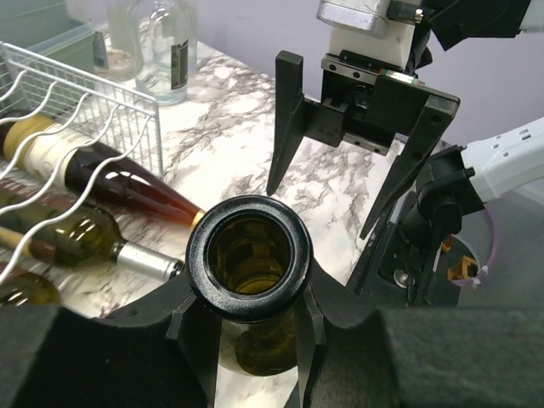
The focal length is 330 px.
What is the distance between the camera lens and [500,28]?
27.0cm

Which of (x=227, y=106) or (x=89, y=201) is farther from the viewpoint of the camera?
(x=227, y=106)

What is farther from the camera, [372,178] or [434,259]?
[372,178]

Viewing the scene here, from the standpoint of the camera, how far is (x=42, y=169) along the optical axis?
0.388 metres

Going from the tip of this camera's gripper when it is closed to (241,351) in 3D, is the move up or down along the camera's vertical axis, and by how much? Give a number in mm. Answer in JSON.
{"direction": "down", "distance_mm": 32}

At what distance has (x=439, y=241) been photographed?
18.50 inches

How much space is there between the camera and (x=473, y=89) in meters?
0.617

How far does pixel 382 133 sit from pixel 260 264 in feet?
0.807

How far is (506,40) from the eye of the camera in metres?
0.551

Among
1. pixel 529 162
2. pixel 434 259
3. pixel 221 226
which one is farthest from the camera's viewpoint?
pixel 434 259

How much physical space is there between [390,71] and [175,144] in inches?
15.43

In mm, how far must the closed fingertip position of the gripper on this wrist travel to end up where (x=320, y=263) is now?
319

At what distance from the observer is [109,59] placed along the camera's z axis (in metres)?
0.614

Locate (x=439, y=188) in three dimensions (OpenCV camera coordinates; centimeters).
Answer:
(20.1, -2.4, 40.6)

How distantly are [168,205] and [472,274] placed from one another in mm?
445

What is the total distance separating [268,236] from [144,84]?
0.581 meters

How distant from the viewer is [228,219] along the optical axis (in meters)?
0.086

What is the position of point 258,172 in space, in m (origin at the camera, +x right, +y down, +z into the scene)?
(-0.026, -0.057, 0.546)

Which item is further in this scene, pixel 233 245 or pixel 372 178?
pixel 372 178

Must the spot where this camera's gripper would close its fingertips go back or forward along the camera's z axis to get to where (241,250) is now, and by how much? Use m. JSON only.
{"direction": "back", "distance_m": 0.048}

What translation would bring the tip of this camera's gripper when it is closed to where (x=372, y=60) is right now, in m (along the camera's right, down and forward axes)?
(0.081, -0.130, 0.101)

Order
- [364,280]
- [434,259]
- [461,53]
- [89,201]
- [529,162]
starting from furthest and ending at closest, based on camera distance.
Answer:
[461,53] → [434,259] → [364,280] → [89,201] → [529,162]

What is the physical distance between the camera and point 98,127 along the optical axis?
1.764ft

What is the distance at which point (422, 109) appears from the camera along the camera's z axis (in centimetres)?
23.4

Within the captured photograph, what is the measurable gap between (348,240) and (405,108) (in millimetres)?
269

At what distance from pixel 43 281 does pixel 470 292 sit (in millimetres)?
525

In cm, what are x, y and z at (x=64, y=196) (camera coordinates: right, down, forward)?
(-22.3, -1.2, 35.0)
